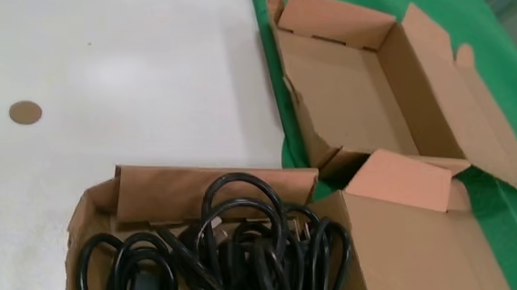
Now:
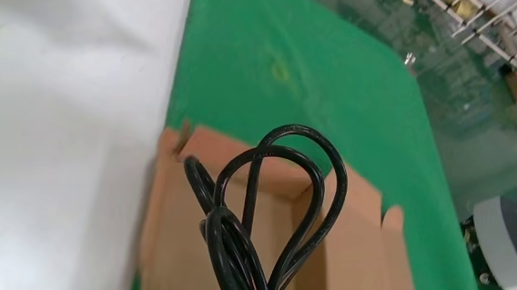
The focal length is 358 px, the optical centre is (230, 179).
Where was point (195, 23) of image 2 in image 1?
out of view
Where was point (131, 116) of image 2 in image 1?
[227, 4]
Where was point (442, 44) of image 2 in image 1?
out of view
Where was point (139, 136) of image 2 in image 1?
[240, 17]
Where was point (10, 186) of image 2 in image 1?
[168, 61]
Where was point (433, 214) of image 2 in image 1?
[496, 52]
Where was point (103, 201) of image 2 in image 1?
[235, 65]
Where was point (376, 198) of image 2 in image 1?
[444, 40]
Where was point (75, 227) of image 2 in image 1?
[224, 84]
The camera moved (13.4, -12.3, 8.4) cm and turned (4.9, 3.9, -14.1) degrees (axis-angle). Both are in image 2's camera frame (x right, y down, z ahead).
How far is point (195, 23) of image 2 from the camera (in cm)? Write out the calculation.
Match in image 1: out of view, so can't triangulate
Depth ~ 55.5 cm
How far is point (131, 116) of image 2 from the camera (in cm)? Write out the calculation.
Match in image 1: (227, 4)
Lens distortion: small
With the camera's turn undone = (227, 4) rotated by (-4.9, -3.9, 14.1) degrees = (241, 42)
Parallax in x = 241 - 131 = 110 px
Pixels from centre = 241 - 230 = 11 px
Depth = (focal length * move right - pixels from centre * move ahead) / parallax = (358 * 13.4 - 11 * 8.4) / 110 = (4797.2 - 92.4) / 110 = 4704.8 / 110 = 42.8 cm
